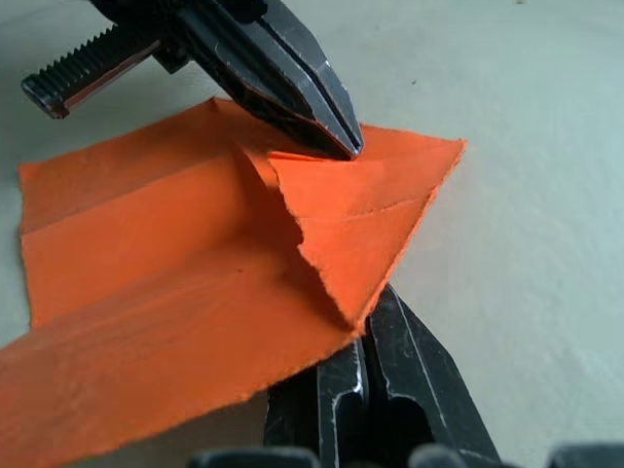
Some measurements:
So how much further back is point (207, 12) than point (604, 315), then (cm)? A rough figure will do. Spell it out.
Two centimetres.
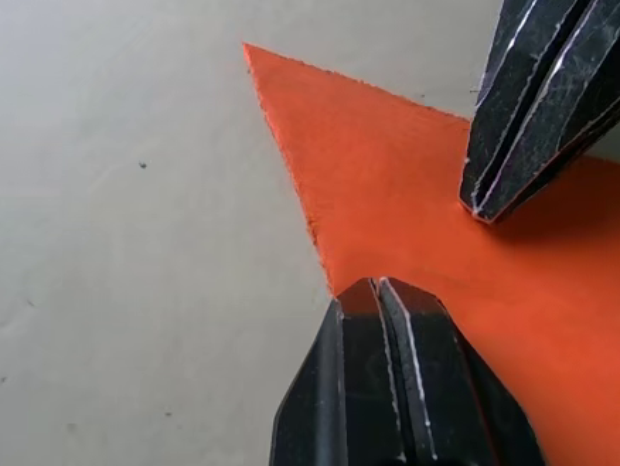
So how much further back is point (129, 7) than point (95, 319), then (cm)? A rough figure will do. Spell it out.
Four centimetres.
